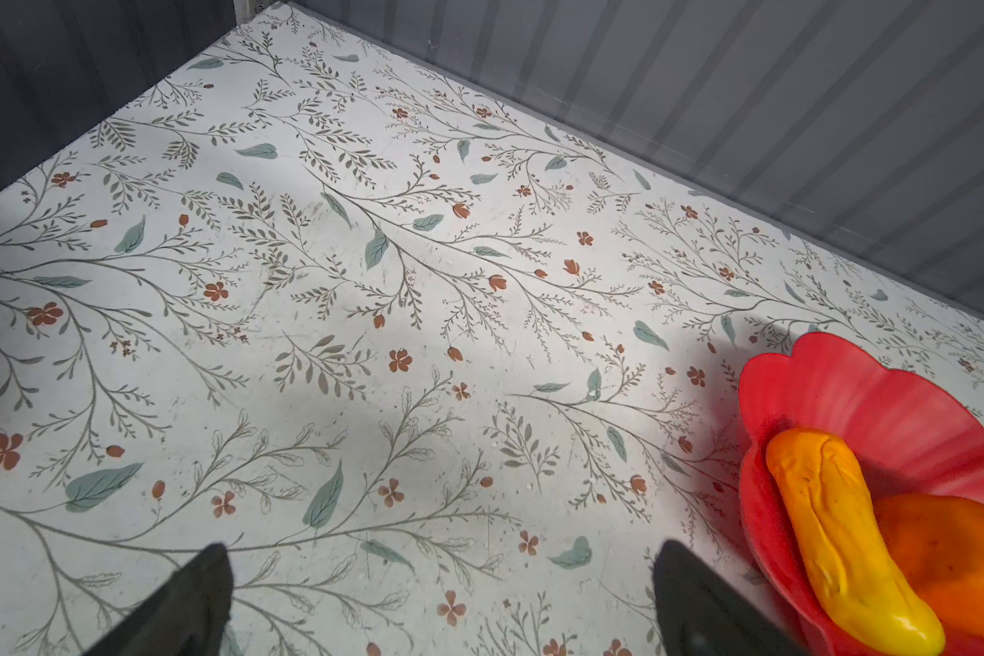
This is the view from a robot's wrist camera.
Question: Distance from the jaw tips to the fruit bowl at pixel (x=920, y=442) along the approach axis (cm)? Answer in JSON.
Answer: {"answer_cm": 17.9}

Question: What is the separation between the fingertips and the yellow oblong fruit at pixel (x=869, y=601) (cm)? Answer in JSON.
Answer: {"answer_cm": 29.1}

Question: Tell me whether the fruit bowl at pixel (x=920, y=442) is left or right of the end effector. Answer in JSON.
Answer: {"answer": "right"}

